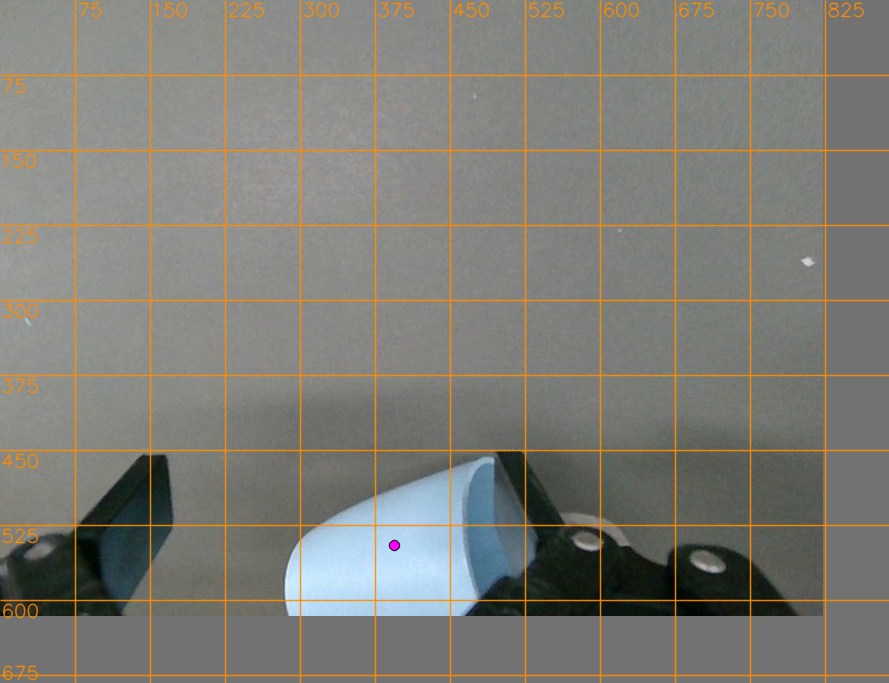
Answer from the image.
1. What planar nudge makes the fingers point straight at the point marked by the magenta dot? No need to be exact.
Right by 0.02 metres and down by 0.04 metres
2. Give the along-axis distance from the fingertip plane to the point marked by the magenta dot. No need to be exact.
0.04 metres
